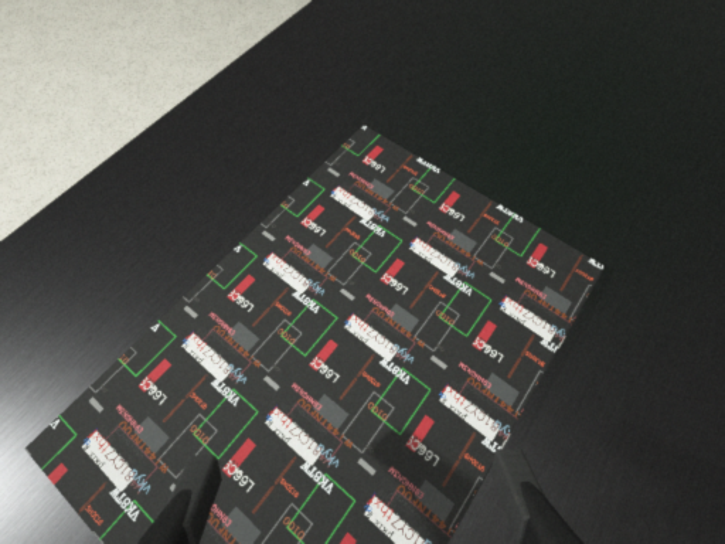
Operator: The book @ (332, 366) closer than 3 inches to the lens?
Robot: No
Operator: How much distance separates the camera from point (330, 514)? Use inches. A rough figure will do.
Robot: About 6 inches
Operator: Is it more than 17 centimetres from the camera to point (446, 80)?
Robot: Yes
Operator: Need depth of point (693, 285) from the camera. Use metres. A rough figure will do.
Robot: About 0.21 metres
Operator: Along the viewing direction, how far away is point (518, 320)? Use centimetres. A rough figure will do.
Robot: About 19 centimetres
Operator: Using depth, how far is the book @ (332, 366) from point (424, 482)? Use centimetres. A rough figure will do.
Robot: About 6 centimetres
